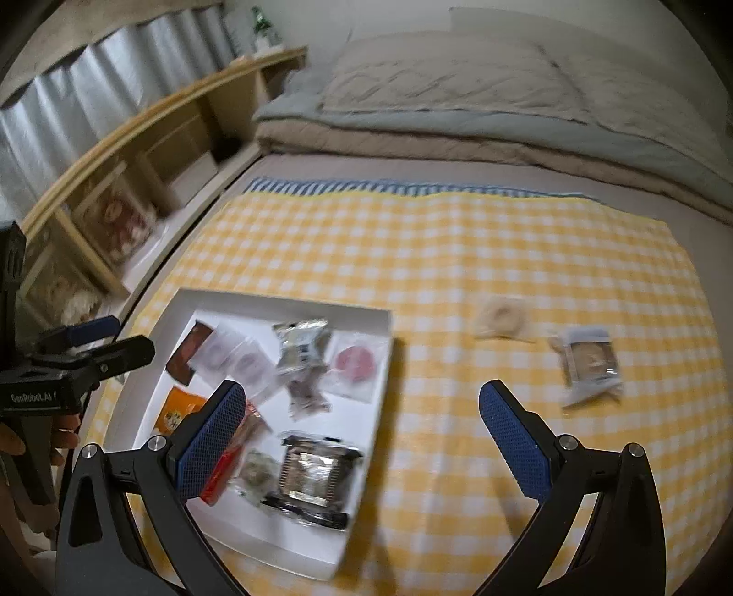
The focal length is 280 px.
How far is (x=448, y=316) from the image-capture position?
319 millimetres

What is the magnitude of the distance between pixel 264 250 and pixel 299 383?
25.6 centimetres

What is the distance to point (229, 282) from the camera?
16.17 inches

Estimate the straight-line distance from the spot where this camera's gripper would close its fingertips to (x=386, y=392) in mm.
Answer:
163

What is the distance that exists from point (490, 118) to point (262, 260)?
0.576 meters

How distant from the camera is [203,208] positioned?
58.2 cm

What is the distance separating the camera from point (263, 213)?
499 millimetres

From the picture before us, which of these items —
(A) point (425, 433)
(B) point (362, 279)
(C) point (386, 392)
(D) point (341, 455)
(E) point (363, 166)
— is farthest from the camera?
(E) point (363, 166)

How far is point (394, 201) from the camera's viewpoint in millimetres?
469

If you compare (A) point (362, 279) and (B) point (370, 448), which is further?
(A) point (362, 279)

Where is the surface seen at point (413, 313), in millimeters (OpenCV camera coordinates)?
(62, 13, 335)

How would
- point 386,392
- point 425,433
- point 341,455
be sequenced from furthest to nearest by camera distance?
1. point 386,392
2. point 425,433
3. point 341,455

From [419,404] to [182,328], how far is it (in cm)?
34.6

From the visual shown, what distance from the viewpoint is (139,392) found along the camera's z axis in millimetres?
287

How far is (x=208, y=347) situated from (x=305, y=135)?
0.570 meters

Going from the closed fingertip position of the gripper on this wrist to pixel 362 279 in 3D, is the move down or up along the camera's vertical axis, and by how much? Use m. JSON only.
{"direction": "up", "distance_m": 0.068}

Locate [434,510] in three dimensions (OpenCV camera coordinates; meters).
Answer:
(0.065, 0.183, 0.195)

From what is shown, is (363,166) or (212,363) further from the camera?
(363,166)

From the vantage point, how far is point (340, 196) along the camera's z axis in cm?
50.0

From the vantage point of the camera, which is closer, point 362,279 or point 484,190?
point 362,279

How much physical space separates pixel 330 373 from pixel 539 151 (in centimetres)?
63.7

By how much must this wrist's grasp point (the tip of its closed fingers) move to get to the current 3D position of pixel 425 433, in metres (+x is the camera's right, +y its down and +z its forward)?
(0.060, 0.087, 0.116)

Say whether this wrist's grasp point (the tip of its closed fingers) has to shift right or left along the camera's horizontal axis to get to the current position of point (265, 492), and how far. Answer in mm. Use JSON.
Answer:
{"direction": "left", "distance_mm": 88}

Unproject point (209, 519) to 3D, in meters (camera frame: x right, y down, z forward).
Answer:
(-0.161, 0.230, 0.203)

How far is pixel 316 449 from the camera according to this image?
0.223 meters

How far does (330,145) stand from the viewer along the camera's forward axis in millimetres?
628

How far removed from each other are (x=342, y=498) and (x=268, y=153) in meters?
0.827
